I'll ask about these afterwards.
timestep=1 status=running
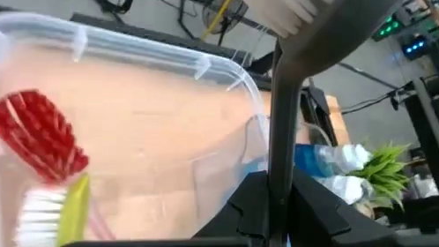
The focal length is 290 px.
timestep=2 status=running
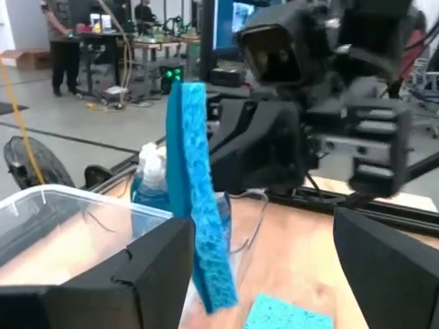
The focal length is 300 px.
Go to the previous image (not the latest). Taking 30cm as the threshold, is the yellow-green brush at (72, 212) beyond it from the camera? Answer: No
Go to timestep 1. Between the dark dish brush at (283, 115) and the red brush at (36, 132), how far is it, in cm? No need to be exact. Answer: Approximately 16cm.
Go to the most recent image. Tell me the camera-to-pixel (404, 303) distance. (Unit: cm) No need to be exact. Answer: Roughly 7cm from the viewpoint.
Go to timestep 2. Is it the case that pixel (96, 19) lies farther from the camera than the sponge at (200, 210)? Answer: Yes
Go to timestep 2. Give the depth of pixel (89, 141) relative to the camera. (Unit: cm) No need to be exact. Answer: Depth: 324cm.
